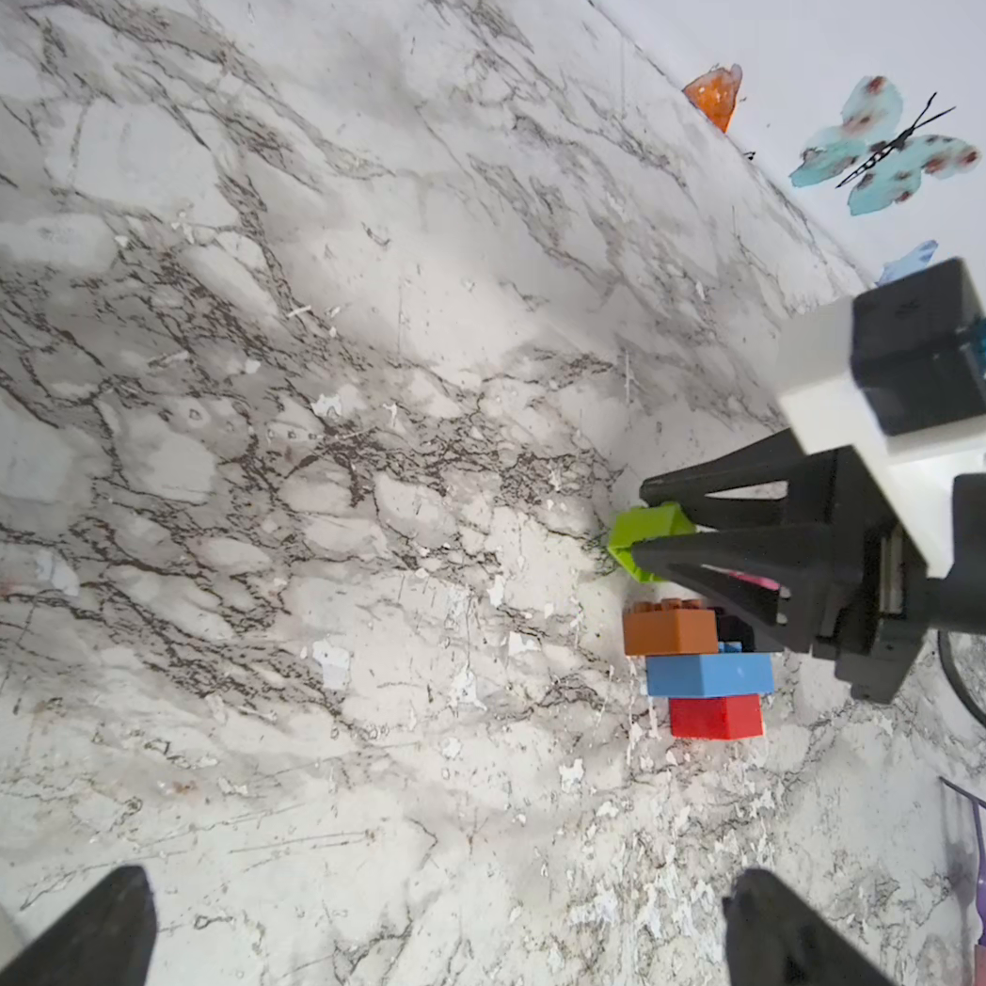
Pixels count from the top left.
Determine whether the blue brick @ x=725, y=674 is within 20 inches of the end-effector fingertips. Write 1 for yes and 0 for no.
1

find the forward offset of the lime-green brick @ x=663, y=520 from the fingertips along the approach axis
No need to be exact.
7 inches

Would the tool's pointing direction hit within 2 inches of the lime-green brick @ x=663, y=520? Write 1 for yes and 0 for no.
0

Q: lateral offset of the orange brick @ x=675, y=627 from the end effector's fingertips. No need to be exact.
4 inches right

How far must the jaws travel forward to reach the level of the orange brick @ x=675, y=627? No need to be exact.
7 inches

